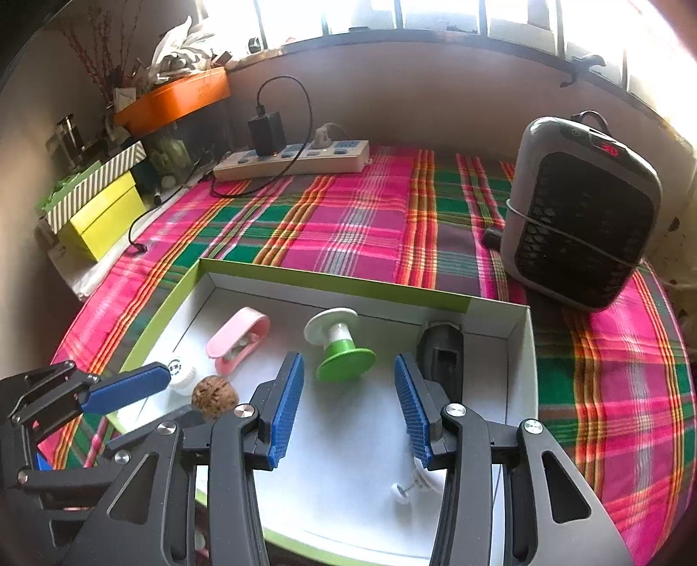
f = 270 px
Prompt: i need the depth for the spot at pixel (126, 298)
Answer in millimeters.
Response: About 233 millimeters

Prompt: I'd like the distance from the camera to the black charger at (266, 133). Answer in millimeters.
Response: About 342 millimeters

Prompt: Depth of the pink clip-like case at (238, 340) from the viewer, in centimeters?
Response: About 15.4 centimeters

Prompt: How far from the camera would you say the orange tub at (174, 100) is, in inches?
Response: About 12.2 inches

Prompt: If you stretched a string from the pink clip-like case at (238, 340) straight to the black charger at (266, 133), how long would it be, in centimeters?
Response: About 33.4 centimeters

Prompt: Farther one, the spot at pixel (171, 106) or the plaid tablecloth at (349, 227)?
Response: The spot at pixel (171, 106)

